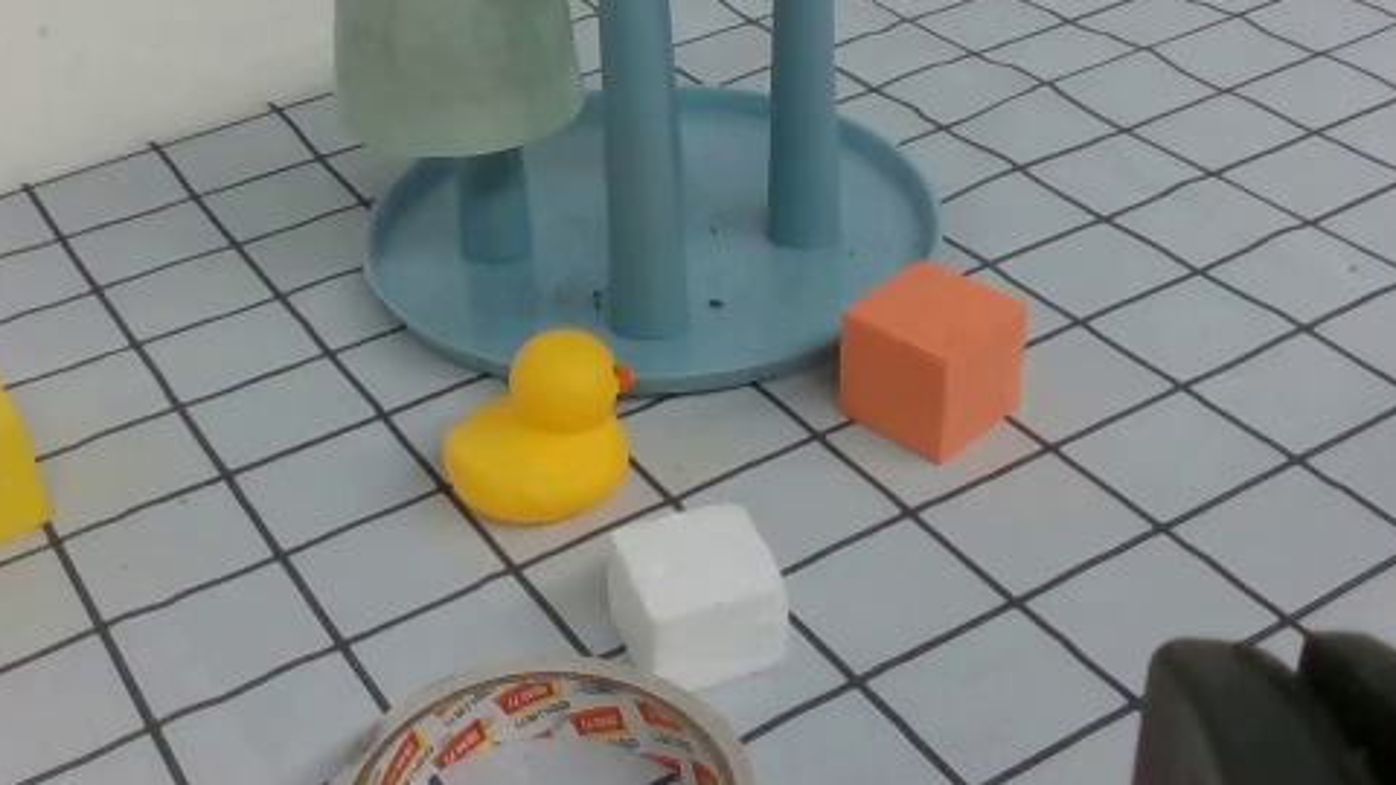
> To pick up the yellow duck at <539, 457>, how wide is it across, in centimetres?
5.4
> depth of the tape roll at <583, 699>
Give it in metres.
0.411
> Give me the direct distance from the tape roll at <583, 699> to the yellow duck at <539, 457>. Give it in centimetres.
8.3
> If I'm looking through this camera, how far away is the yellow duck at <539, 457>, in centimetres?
47.5
